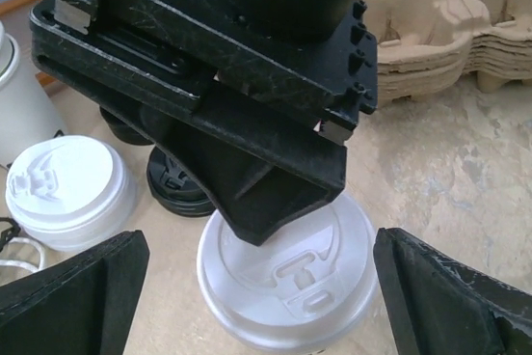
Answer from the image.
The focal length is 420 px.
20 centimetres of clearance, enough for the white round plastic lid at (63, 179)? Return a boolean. True
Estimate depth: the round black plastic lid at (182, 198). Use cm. About 33.1 centimetres.
